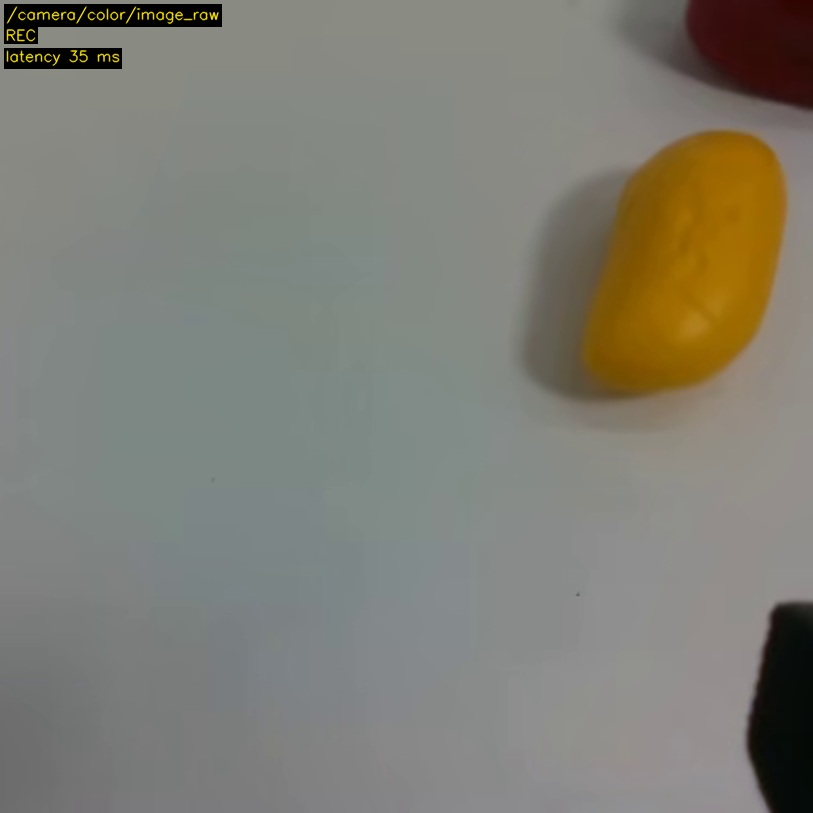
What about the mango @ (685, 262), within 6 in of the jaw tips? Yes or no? no
